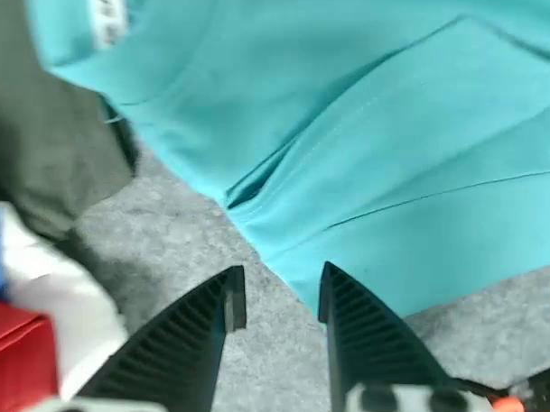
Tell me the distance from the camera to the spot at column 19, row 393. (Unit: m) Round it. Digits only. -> 0.15
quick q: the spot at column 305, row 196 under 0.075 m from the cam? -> No.
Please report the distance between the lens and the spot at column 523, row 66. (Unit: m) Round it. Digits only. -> 0.16
